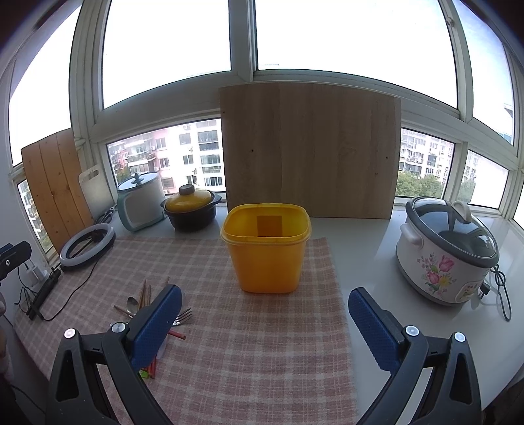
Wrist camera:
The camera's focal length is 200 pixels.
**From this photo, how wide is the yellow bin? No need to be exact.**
12 cm

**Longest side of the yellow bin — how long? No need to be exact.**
17 cm

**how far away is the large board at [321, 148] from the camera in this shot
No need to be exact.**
53 cm

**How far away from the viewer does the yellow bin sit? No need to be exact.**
41 cm

